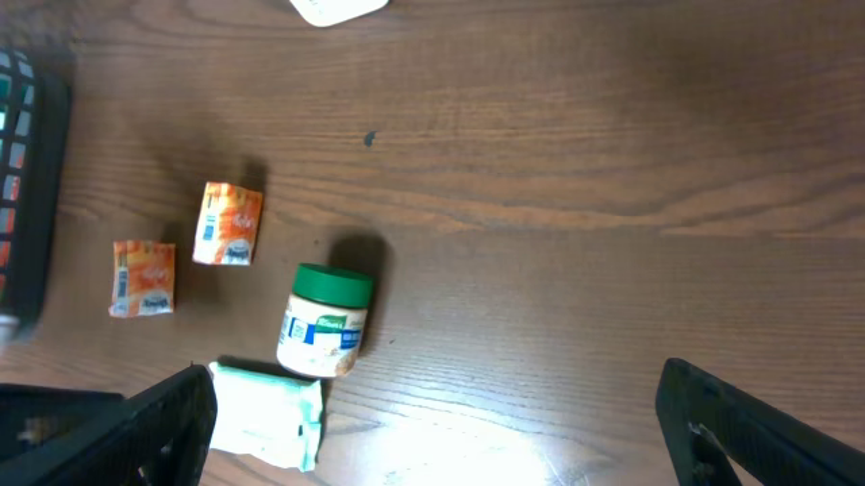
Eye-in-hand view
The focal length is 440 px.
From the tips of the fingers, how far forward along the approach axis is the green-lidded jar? 22.9 centimeters.
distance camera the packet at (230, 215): 40.4 centimeters.
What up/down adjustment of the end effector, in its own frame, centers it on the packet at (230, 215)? 7.5 centimeters down.
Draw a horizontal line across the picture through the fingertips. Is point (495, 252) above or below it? Above.
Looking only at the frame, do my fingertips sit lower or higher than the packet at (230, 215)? Lower.
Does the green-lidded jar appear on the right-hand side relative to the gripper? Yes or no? No.
